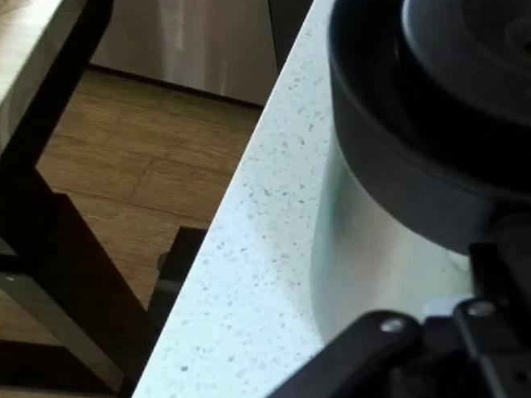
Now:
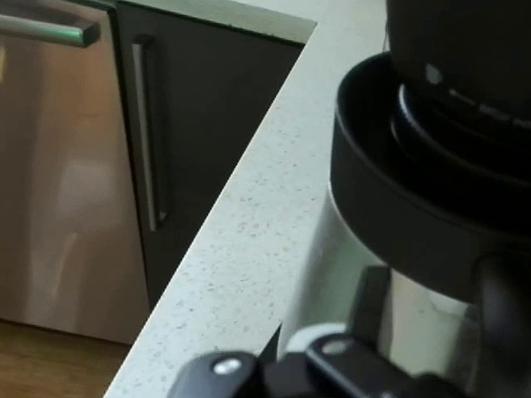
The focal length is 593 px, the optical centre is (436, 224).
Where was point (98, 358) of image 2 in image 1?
[233, 119]
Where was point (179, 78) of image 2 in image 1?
out of view
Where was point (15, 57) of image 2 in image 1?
out of view
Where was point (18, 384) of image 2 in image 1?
[174, 136]
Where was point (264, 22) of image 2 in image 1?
out of view
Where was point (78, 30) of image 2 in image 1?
out of view
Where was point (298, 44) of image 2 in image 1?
out of view
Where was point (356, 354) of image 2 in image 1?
on the gripper
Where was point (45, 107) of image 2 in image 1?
out of view
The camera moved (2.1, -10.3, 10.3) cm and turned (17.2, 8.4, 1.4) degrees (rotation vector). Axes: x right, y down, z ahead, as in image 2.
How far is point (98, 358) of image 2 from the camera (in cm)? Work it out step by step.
Match in image 1: (233, 119)
Lens distortion: small
With the camera's turn undone = (233, 119) rotated by (-17.2, -8.4, -1.4) degrees = (131, 304)
Disparity in y = 304 - 358 = -54 px
Pixels from centre = 304 - 224 = 80 px
Depth = (focal length * move down - pixels from centre * move ahead) / disparity = (593 * (-10.3) - 80 * 10.3) / (-54) = (-6107.9 - 824) / (-54) = -6931.9 / (-54) = 128.4 cm
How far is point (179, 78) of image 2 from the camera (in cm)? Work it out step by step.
Match in image 1: out of view, so can't triangulate
Depth by eye ~ 81.2 cm
